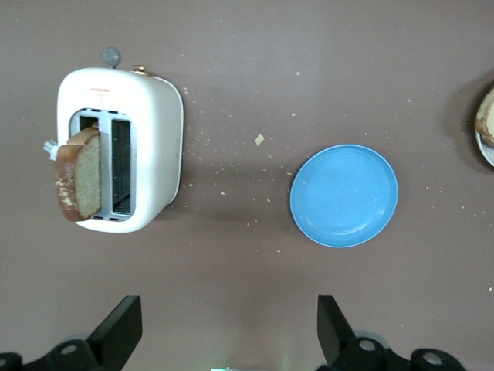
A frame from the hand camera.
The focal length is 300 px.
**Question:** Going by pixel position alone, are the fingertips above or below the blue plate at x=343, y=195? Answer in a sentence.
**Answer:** In the image, the fingertips are below the blue plate at x=343, y=195.

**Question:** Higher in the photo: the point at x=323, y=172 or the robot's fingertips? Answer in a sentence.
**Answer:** In the photo, the point at x=323, y=172 appears higher than the robot's fingertips.

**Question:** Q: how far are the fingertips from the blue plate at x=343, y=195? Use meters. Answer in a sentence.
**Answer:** Measured at the fingertips, my distance to the blue plate at x=343, y=195 is 0.448 m.

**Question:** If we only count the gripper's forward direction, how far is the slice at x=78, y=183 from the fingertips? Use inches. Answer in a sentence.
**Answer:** The along-axis distance from the fingertips to the slice at x=78, y=183 works out to 7.3 in.

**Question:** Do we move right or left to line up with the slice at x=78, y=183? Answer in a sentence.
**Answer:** Aligning the TCP with the slice at x=78, y=183 requires a shift to the left.

